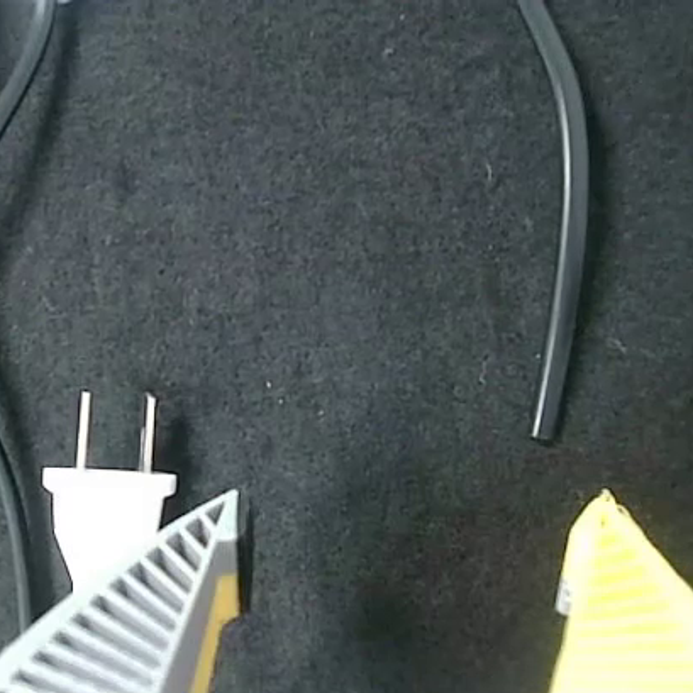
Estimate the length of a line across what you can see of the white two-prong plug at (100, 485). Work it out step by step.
Actual size: about 1.9 cm
Edges: (54, 497), (154, 471)
Size in the image = sqrt((154 - 54)^2 + (497 - 471)^2) = 103 px
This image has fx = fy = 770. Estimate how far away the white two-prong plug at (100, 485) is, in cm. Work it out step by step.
Distance from the camera = focal length * actual size / size in the image = 770 * 1.9 / 103 = 14.2 cm
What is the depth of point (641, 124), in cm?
14.8
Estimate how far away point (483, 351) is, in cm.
14.6
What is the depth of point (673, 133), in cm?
14.6
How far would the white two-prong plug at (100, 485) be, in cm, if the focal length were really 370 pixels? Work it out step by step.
Distance from the camera = focal length * actual size / size in the image = 370 * 1.9 / 103 = 6.8 cm
